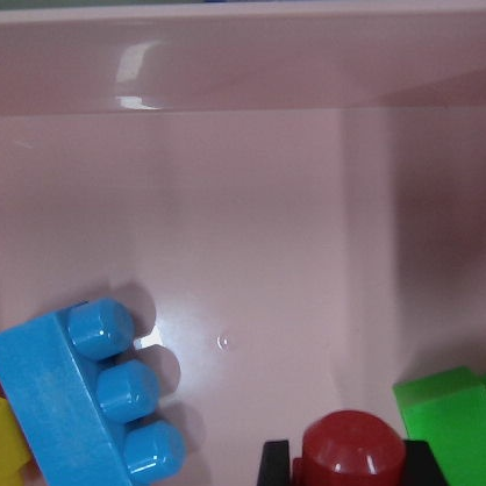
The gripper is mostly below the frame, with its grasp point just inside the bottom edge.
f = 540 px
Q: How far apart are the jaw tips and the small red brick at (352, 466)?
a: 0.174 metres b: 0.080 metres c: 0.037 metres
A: c
